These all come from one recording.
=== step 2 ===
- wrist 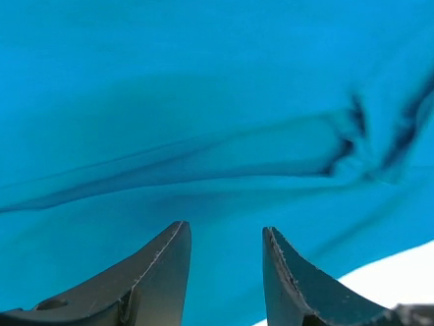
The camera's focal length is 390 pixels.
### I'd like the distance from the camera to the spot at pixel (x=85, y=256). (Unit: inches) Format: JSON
{"estimate_in": 8.0}

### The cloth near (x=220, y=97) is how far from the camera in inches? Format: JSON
{"estimate_in": 8.6}

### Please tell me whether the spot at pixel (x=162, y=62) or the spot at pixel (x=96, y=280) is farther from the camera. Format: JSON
{"estimate": "spot at pixel (x=162, y=62)"}

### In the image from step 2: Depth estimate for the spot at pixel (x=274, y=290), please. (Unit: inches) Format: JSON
{"estimate_in": 3.8}

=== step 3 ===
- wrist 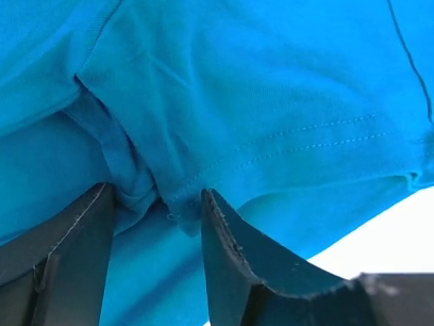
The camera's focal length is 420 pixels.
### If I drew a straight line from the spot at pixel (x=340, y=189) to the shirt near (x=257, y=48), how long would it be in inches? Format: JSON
{"estimate_in": 3.2}

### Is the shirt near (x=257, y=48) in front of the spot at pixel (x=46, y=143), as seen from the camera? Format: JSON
{"estimate": false}

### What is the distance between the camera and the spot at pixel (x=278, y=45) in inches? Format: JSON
{"estimate_in": 6.3}

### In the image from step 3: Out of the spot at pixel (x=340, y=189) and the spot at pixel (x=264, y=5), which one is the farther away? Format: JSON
{"estimate": "spot at pixel (x=340, y=189)"}

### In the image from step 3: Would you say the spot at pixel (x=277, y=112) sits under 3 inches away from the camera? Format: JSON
{"estimate": false}

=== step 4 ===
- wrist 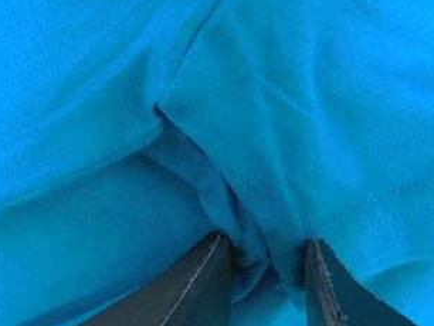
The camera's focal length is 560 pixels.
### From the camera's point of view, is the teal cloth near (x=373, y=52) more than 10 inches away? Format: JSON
{"estimate": false}

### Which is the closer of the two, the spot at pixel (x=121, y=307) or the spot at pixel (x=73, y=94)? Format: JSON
{"estimate": "spot at pixel (x=121, y=307)"}

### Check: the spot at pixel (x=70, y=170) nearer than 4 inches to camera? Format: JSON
{"estimate": false}

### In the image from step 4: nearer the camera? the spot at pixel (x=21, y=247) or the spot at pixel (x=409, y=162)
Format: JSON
{"estimate": "spot at pixel (x=21, y=247)"}

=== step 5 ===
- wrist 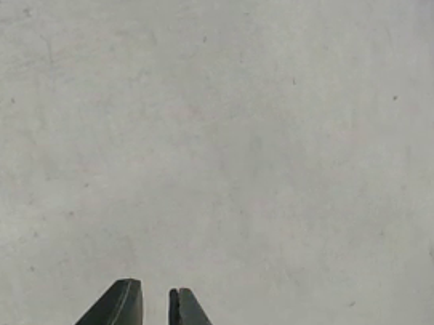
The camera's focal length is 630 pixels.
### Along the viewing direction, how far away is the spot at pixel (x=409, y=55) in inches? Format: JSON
{"estimate_in": 19.8}

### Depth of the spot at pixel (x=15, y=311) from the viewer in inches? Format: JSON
{"estimate_in": 13.9}

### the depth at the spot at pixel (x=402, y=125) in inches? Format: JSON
{"estimate_in": 19.4}

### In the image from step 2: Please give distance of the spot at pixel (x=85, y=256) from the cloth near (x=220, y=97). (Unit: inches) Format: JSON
{"estimate_in": 4.4}

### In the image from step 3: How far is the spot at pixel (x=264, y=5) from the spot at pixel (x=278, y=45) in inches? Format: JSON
{"estimate_in": 0.6}

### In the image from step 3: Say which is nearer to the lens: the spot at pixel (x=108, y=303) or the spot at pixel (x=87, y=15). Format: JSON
{"estimate": "spot at pixel (x=87, y=15)"}

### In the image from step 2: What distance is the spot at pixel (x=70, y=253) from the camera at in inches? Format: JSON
{"estimate_in": 7.9}

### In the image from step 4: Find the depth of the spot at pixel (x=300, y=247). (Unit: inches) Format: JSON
{"estimate_in": 5.8}

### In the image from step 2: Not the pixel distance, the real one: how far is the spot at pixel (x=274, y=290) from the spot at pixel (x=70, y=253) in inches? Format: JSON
{"estimate_in": 5.5}

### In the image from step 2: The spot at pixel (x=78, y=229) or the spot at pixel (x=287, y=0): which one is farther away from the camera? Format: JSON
{"estimate": "spot at pixel (x=287, y=0)"}

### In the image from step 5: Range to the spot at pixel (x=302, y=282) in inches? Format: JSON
{"estimate_in": 17.3}

